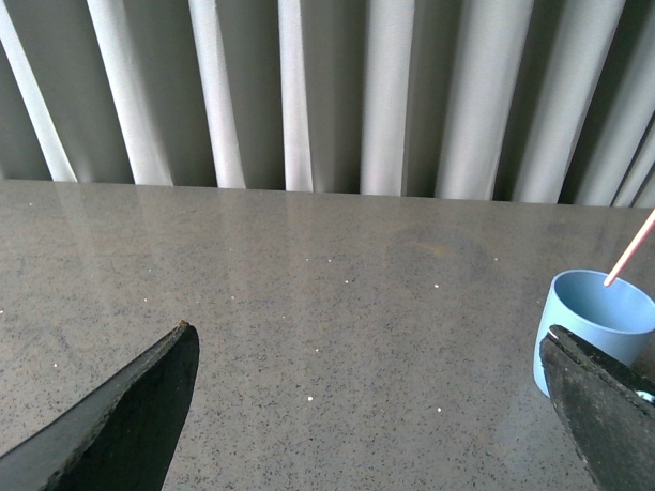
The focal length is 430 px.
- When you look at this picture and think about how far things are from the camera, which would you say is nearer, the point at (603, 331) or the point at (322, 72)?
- the point at (603, 331)
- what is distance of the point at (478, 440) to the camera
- 0.342 metres
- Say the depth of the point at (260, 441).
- 0.339 metres
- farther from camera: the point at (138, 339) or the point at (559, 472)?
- the point at (138, 339)
